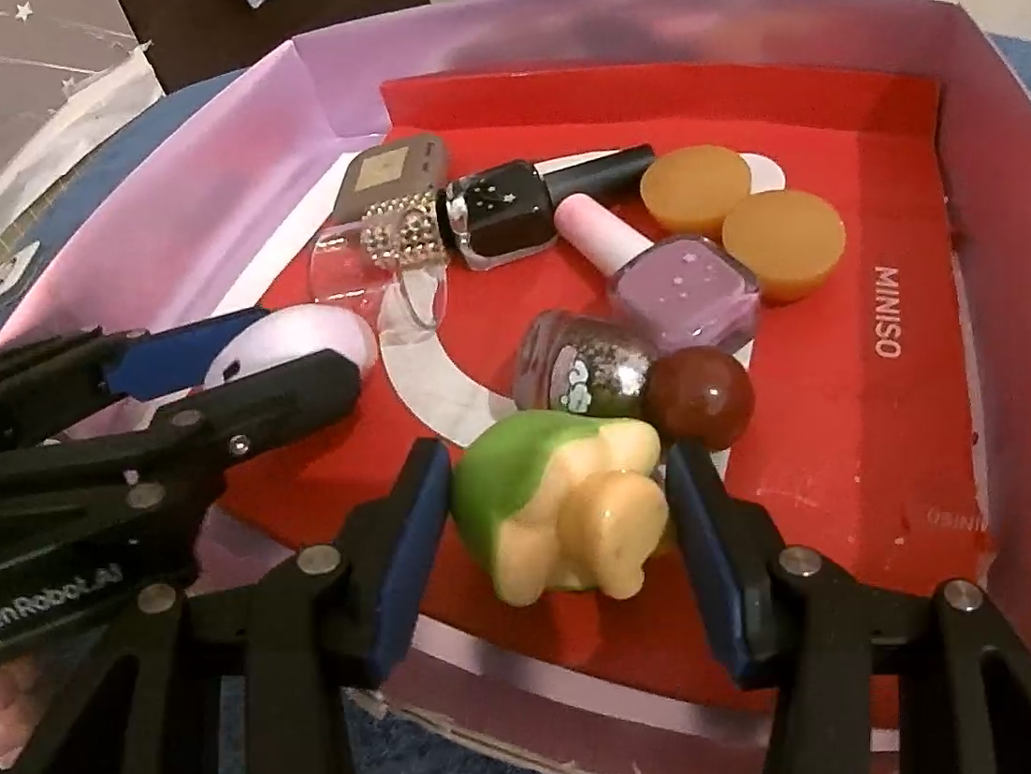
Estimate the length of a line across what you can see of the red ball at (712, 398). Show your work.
Real size ≈ 2.6 cm
Edge pixels: (645, 384), (753, 408)
Size in the image = √((753 - 645)² + (408 - 384)²) = 111 px
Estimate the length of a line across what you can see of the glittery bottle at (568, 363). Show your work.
Real size ≈ 3.3 cm
Edge pixels: (518, 357), (648, 373)
Size in the image = √((648 - 518)² + (373 - 357)²) = 131 px
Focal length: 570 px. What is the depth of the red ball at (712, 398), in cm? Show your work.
Depth = focal length · real size / size in the image = 570 · 2.6 / 111 = 13.4 cm
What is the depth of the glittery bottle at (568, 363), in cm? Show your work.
Depth = focal length · real size / size in the image = 570 · 3.3 / 131 = 14.4 cm
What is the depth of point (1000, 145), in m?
0.123
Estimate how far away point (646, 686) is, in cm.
10.1
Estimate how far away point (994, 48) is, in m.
0.121
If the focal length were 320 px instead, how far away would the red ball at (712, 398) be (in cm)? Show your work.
Depth = focal length · real size / size in the image = 320 · 2.6 / 111 = 7.5 cm
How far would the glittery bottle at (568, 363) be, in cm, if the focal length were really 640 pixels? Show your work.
Depth = focal length · real size / size in the image = 640 · 3.3 / 131 = 16.1 cm
